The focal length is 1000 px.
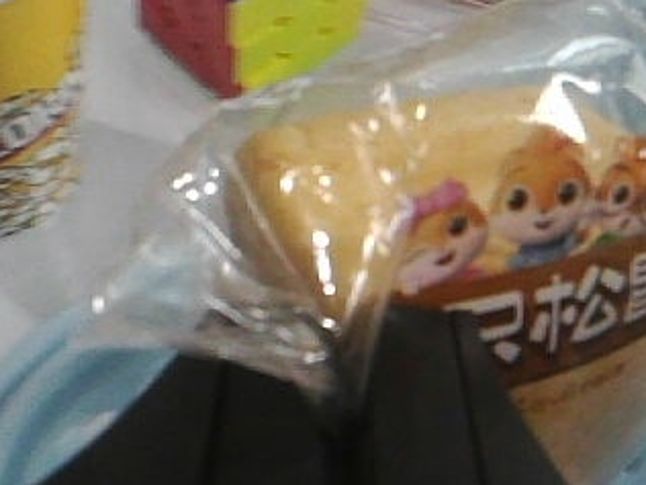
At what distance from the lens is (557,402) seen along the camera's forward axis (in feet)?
0.466

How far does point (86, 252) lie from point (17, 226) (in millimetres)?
35

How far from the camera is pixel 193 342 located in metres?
0.105

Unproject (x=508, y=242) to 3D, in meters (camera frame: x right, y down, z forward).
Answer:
(0.023, 0.000, 0.124)

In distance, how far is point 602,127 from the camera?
13.4 centimetres

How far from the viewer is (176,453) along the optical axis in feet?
0.281

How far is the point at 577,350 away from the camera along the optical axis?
0.456 feet

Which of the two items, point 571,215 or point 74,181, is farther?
point 74,181

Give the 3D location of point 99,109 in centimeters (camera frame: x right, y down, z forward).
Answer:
(-12.0, -7.1, 53.6)

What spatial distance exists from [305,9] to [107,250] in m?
0.156

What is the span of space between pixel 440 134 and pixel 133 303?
0.043 meters

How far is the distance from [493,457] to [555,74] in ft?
0.215

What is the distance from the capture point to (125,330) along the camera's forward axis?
0.111 meters

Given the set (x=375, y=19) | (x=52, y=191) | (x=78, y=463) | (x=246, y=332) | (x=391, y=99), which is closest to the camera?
(x=78, y=463)

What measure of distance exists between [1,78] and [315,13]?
0.184 metres

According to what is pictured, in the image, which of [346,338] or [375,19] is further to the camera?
[375,19]

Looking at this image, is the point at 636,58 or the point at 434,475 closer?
the point at 434,475

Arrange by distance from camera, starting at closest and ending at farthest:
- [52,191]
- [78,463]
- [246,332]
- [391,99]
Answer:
[78,463]
[246,332]
[391,99]
[52,191]

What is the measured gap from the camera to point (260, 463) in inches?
3.49

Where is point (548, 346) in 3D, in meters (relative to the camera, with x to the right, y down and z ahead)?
(0.030, 0.014, 0.135)

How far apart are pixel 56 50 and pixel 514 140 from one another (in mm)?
302

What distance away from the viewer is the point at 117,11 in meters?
0.571

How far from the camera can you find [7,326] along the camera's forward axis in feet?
1.550
